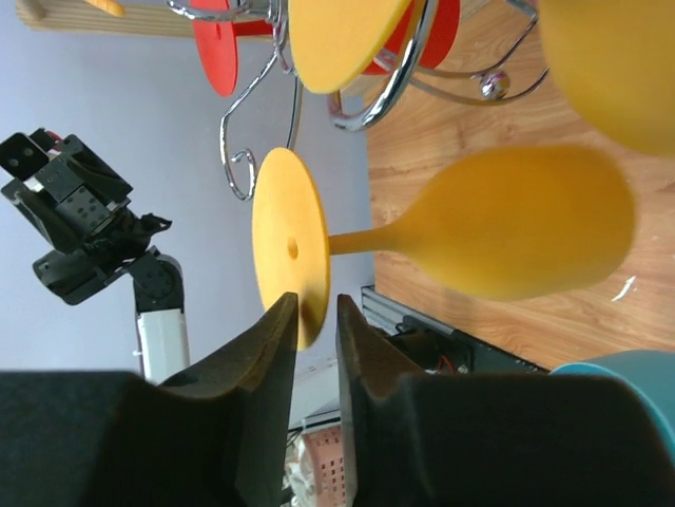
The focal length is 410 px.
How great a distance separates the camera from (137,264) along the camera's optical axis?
49.2cm

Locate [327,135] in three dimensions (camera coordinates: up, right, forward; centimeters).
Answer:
(25.4, -1.5, 90.9)

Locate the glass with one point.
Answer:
(518, 233)

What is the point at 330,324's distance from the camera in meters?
0.970

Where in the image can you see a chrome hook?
(239,158)

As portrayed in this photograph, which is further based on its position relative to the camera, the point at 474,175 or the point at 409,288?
the point at 409,288

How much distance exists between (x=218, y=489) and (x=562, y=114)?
473 millimetres

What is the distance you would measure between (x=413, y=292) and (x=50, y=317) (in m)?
0.679

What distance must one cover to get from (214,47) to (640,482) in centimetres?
29.1

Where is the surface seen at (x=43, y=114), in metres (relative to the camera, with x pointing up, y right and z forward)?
(0.242, -0.517, 0.722)

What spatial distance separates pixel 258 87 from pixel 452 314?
1.945ft

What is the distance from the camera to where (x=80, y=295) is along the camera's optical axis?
48.6cm

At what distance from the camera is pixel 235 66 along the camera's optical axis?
23.7cm

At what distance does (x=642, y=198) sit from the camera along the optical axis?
1.155ft

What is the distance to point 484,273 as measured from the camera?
6.09 inches

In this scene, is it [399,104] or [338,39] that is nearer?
[338,39]

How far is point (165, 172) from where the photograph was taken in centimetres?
80.2

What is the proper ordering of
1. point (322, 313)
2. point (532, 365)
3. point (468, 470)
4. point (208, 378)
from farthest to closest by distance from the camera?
point (532, 365)
point (322, 313)
point (208, 378)
point (468, 470)

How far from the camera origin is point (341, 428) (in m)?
0.937
